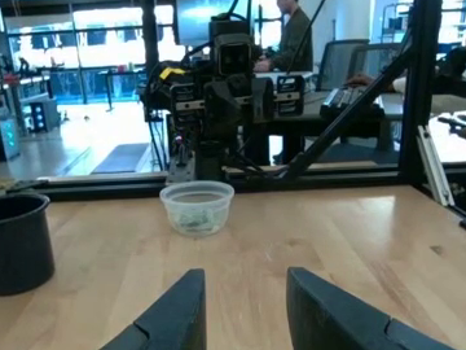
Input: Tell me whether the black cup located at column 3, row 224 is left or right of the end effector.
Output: left
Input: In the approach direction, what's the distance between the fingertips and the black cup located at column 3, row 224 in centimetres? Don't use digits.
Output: thirty-one centimetres
